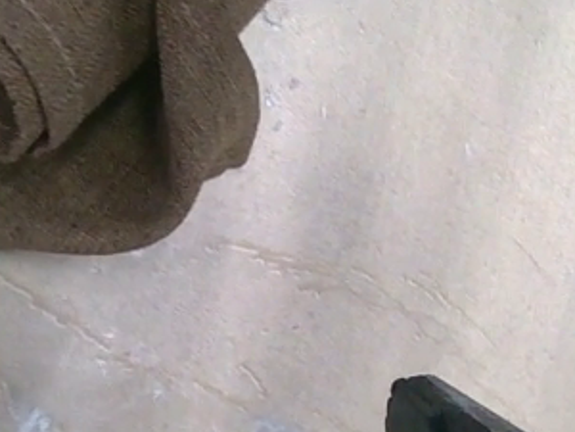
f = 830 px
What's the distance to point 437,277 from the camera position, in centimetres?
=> 27.1 centimetres
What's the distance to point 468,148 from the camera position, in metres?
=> 0.274 metres
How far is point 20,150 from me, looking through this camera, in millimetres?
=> 170 millimetres
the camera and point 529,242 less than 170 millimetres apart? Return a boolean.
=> false
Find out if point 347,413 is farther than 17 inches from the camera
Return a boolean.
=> false
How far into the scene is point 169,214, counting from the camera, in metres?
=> 0.192 metres
